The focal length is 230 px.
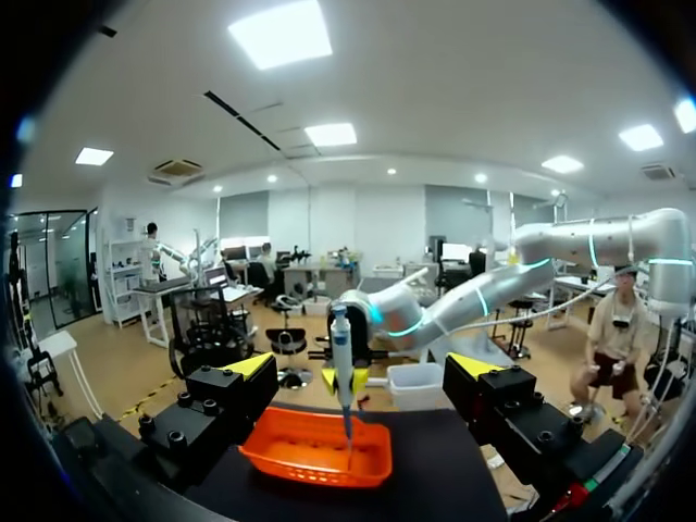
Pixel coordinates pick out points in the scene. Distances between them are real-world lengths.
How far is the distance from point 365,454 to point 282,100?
2.56 meters

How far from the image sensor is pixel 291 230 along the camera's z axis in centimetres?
515.3

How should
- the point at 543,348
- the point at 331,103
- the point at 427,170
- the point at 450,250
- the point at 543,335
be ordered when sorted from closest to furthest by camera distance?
1. the point at 331,103
2. the point at 543,348
3. the point at 543,335
4. the point at 427,170
5. the point at 450,250

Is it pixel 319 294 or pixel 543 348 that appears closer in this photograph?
pixel 543 348

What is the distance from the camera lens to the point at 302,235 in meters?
5.14

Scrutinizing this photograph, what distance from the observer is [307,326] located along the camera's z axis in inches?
125.63

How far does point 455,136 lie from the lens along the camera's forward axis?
253.8 centimetres

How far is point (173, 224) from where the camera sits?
379.8 cm

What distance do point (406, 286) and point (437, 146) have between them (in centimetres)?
327.0

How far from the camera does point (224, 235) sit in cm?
535.8

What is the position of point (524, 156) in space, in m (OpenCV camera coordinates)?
(2.650, -1.856, 2.630)

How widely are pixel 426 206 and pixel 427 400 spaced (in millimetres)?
4483

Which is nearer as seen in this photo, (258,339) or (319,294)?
(258,339)

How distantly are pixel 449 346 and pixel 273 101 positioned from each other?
312.5cm

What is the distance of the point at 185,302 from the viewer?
4.148 feet

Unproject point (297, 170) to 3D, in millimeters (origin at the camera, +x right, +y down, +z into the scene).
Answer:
(-1099, -1831, 3760)

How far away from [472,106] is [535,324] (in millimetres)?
3241

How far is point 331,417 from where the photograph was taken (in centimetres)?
43.1

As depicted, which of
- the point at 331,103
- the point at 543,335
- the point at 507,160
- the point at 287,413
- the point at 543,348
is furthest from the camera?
the point at 507,160

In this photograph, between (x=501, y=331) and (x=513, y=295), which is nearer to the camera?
(x=513, y=295)

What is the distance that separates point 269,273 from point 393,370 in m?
3.31

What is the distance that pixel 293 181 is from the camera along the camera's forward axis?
14.602ft

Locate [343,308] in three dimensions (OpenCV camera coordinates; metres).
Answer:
(-0.019, 0.045, 0.283)
